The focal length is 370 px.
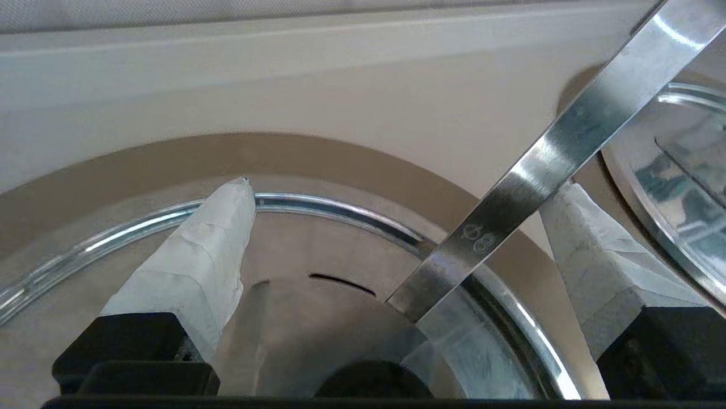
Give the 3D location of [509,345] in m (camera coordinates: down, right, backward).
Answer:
(0.060, 0.065, -0.163)

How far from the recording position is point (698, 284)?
0.210 metres

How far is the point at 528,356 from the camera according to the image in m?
0.159

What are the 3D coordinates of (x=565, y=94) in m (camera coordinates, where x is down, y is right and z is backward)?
(-0.089, 0.157, -0.284)

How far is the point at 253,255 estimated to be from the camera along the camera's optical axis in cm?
16.4

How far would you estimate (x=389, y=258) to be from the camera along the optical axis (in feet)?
0.574

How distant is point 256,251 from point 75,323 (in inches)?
2.73

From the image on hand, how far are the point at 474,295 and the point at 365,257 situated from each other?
0.178 ft

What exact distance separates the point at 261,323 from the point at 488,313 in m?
0.101

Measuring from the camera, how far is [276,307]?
0.155 m

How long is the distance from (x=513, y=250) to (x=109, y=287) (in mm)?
181

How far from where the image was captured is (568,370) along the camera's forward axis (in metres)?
0.155

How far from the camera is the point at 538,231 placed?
0.203 metres

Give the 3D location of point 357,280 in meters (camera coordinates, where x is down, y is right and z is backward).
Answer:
(0.032, -0.003, -0.167)

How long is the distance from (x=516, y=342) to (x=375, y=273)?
70 millimetres

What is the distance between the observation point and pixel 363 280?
0.168 meters

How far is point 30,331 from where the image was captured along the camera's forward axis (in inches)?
5.03
